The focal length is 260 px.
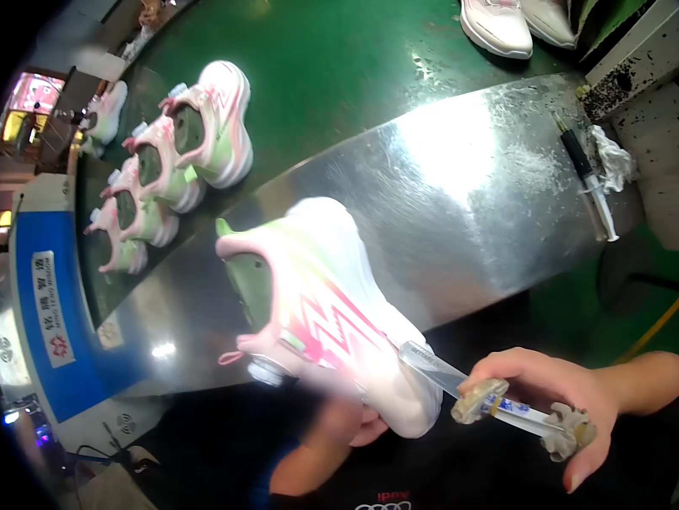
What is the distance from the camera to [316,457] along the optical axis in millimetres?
249

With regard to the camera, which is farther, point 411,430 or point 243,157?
point 243,157

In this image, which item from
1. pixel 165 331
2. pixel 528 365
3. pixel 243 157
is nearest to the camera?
pixel 528 365

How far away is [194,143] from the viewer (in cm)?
26.6

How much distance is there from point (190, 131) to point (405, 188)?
27.1cm

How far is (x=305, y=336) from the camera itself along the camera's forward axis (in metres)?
0.179

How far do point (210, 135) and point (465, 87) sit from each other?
0.332 m

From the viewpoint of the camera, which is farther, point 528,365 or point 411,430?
point 411,430

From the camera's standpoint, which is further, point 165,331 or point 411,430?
point 165,331

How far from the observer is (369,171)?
27.6cm

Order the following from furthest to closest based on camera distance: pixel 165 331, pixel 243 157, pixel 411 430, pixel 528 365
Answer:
1. pixel 165 331
2. pixel 243 157
3. pixel 411 430
4. pixel 528 365

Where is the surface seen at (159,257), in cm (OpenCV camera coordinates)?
(-34.3, 0.2, 40.9)

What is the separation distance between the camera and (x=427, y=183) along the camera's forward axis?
25.9 centimetres

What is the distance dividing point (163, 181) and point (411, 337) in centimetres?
37.2

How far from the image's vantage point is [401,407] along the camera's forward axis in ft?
0.598

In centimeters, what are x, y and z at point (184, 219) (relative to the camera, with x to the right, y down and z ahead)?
(-26.7, -6.1, 38.9)

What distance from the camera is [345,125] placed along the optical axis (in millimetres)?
308

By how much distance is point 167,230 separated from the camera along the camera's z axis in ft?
1.230

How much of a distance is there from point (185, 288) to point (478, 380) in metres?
0.425

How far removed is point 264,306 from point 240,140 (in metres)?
0.248

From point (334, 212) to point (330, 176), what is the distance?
0.075 metres

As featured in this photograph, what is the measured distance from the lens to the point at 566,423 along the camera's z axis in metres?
0.076

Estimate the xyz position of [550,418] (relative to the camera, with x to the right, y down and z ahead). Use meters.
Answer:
(0.115, 0.092, 0.088)
